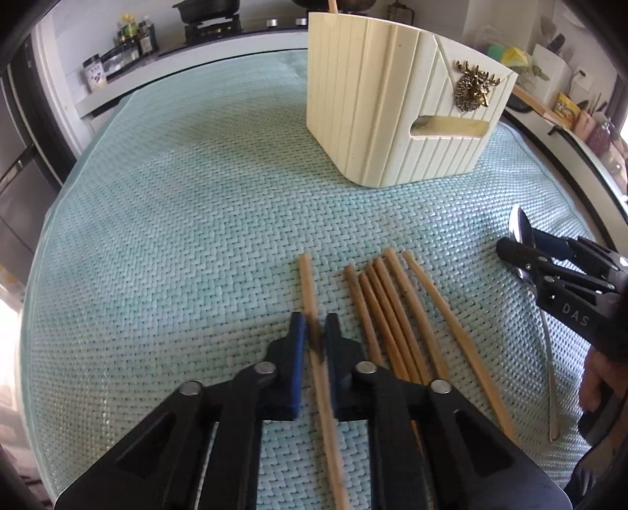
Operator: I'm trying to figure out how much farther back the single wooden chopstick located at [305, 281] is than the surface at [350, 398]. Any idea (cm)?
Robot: 7.0 centimetres
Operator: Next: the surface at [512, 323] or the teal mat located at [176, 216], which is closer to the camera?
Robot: the surface at [512, 323]
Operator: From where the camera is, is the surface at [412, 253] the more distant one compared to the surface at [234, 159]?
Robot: no
